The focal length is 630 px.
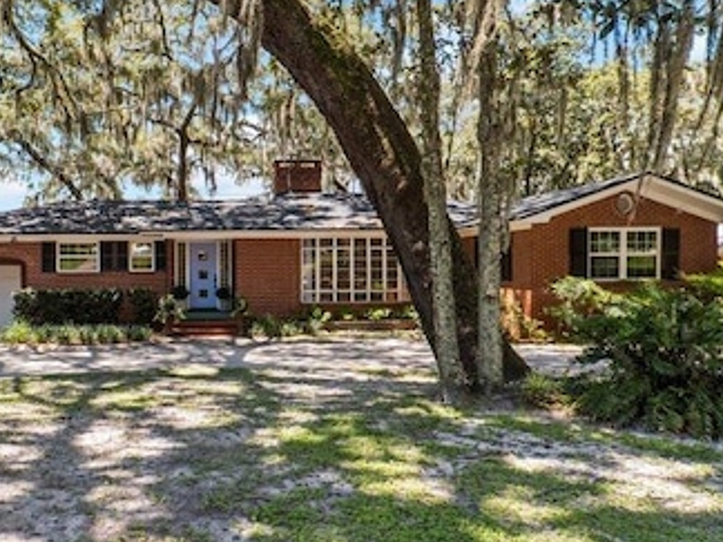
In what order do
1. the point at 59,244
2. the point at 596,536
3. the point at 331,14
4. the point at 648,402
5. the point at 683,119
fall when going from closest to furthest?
1. the point at 596,536
2. the point at 648,402
3. the point at 331,14
4. the point at 59,244
5. the point at 683,119

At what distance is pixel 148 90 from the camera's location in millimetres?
16432

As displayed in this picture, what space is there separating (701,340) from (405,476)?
350 cm

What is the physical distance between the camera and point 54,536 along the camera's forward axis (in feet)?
10.7

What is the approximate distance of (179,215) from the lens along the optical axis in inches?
666

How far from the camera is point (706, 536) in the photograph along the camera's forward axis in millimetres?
3996

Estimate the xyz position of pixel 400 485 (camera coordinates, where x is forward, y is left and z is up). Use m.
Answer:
(4.48, -0.22, -1.47)

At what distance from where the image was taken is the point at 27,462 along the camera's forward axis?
4.46 meters

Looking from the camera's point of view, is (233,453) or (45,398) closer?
(233,453)

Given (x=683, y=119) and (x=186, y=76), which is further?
(x=683, y=119)

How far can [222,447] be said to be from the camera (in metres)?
5.18

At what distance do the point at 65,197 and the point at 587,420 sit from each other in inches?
866

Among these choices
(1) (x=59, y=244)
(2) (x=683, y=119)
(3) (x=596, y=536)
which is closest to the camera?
(3) (x=596, y=536)

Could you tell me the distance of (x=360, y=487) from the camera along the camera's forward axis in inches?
172

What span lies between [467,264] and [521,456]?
9.13 feet

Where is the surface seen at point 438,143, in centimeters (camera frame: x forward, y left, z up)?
(698, -73, 134)

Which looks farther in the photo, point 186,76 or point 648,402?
point 186,76

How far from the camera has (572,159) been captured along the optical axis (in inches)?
995

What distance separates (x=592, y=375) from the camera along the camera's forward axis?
757cm

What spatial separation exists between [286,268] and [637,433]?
11208 millimetres

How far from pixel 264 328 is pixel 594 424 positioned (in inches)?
383

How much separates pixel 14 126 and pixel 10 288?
5787 millimetres

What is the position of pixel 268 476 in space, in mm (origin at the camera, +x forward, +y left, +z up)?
(4489, 692, -1480)
